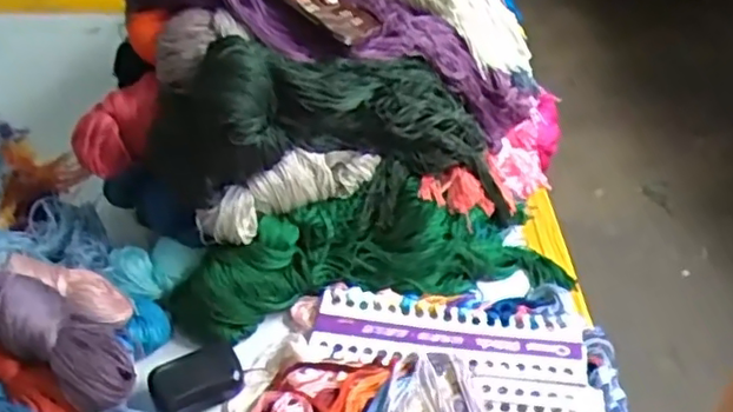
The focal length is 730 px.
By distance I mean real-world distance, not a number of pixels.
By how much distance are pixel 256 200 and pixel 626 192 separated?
5.221 feet

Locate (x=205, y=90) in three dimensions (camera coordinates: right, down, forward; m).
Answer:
(-0.134, -0.096, 0.604)

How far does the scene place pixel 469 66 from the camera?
747 mm

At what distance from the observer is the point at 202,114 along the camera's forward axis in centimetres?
58.9

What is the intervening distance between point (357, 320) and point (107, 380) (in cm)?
24.1

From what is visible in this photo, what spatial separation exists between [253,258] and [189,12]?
0.227 meters

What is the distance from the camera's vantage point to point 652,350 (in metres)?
1.601

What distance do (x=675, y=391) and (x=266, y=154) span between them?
1.298m

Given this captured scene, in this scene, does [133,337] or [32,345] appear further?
[133,337]

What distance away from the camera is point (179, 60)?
635mm

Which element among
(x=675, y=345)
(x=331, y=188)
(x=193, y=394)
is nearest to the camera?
(x=193, y=394)

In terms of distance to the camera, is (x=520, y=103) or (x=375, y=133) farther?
(x=520, y=103)

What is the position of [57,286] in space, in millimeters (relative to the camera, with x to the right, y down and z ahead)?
(-259, 68, 610)

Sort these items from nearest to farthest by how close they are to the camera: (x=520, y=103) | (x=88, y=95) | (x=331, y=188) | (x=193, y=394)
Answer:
(x=193, y=394) → (x=331, y=188) → (x=520, y=103) → (x=88, y=95)

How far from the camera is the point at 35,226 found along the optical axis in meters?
0.719

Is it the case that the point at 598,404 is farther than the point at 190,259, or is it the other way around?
the point at 190,259

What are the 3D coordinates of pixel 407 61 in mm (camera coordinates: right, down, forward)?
(38, -136, 688)

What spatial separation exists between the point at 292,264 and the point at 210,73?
193 mm

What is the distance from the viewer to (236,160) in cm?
61.9

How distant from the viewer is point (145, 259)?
26.70 inches

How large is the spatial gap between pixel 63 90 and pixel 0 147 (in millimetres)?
447

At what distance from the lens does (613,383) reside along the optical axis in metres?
0.616

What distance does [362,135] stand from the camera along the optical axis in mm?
693
